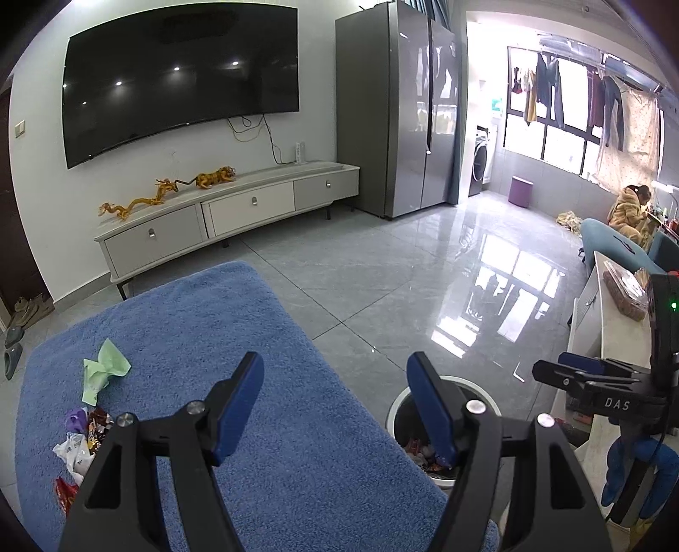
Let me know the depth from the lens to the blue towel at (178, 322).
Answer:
0.36m
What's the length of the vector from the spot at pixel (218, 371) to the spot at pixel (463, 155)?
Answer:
2.65m
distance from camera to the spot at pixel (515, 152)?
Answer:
2.66m
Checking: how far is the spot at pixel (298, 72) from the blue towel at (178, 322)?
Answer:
1.96m
